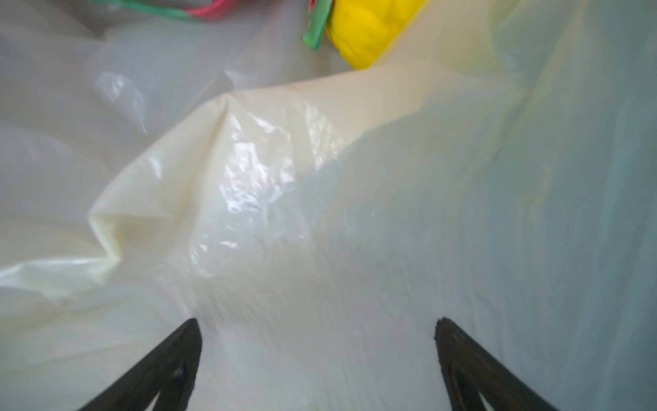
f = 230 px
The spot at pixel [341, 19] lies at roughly 12cm from the camera.
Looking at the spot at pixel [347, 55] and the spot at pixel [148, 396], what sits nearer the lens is the spot at pixel [148, 396].
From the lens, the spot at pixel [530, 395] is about 6cm away.
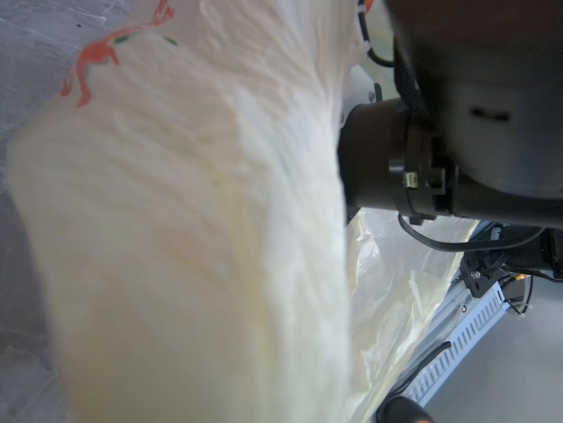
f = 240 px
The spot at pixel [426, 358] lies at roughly 29cm from the camera.
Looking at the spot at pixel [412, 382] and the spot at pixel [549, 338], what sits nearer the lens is the spot at pixel [412, 382].
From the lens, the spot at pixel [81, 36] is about 21cm away.
